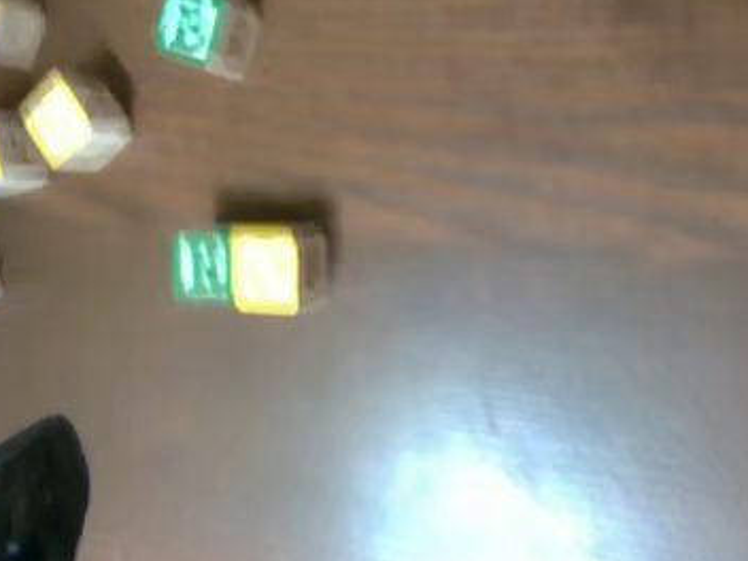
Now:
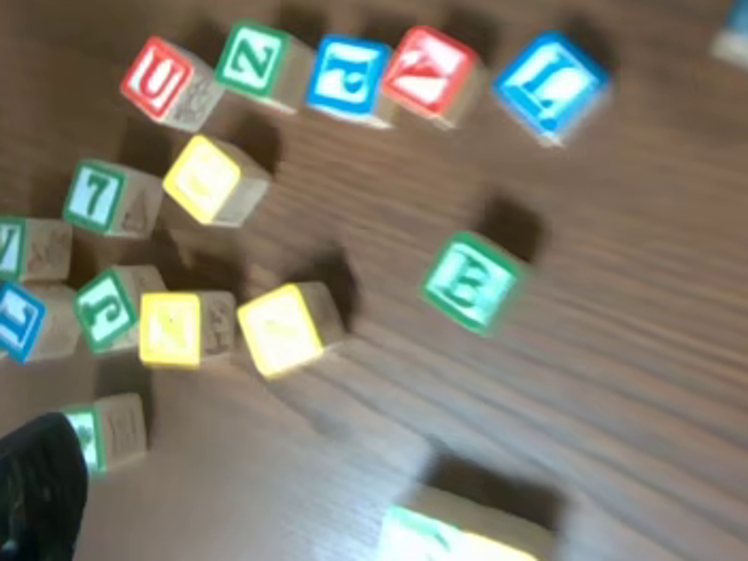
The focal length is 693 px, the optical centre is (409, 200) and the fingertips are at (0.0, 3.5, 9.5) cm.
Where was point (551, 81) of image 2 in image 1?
out of view
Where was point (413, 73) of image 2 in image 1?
out of view
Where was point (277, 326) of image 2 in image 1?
[52, 118]
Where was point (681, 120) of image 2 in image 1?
out of view
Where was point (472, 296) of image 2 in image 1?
[198, 38]
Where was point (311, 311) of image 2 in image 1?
[80, 99]
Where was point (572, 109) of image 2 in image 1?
out of view
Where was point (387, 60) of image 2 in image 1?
out of view
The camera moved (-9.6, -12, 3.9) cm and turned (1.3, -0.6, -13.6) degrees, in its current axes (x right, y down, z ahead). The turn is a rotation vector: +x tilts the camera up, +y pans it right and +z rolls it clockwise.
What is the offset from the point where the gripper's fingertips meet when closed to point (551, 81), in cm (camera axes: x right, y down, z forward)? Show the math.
Same point in image 1: out of view, so can't triangulate
Depth by eye ≈ 26.2 cm
Right of the camera = (x − centre x) × depth / focal length = (551 − 409) × 26.2 / 693 = 5.4 cm
Down from the camera = (y − centre y) × depth / focal length = (81 − 200) × 26.2 / 693 = -4.5 cm
From the fingertips = (right, down, depth) − fingertips = (5.4, -4.5, 26.2) − (0.0, 3.5, 9.5) = (5.4, -8.0, 16.7) cm
Would the fingertips close on that exact spot? no
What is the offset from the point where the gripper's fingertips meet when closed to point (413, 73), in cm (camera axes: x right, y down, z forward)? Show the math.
Same point in image 1: out of view, so can't triangulate
Depth by eye ≈ 27.9 cm
Right of the camera = (x − centre x) × depth / focal length = (413 − 409) × 27.9 / 693 = 0.2 cm
Down from the camera = (y − centre y) × depth / focal length = (73 − 200) × 27.9 / 693 = -5.1 cm
From the fingertips = (right, down, depth) − fingertips = (0.2, -5.1, 27.9) − (0.0, 3.5, 9.5) = (0.2, -8.6, 18.4) cm
Would the fingertips close on that exact spot? no
